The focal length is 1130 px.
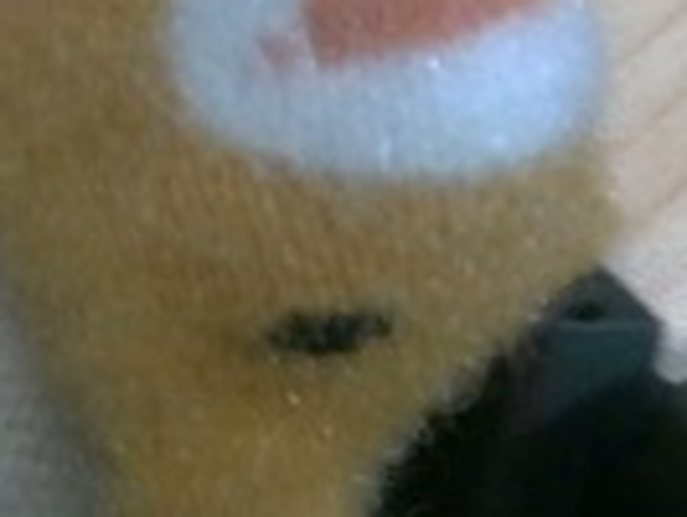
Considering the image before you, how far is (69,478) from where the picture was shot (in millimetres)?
73

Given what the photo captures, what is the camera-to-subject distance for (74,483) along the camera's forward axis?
0.238ft

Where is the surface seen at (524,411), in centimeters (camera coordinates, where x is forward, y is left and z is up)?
(8.0, -1.1, -1.0)

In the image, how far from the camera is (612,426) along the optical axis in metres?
0.082

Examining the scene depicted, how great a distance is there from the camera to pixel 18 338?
0.073 m

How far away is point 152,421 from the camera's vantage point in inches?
2.81

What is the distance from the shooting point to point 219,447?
7.2 cm

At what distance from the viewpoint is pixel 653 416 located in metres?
0.081

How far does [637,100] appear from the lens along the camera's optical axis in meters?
0.131

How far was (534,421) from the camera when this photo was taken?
0.262ft
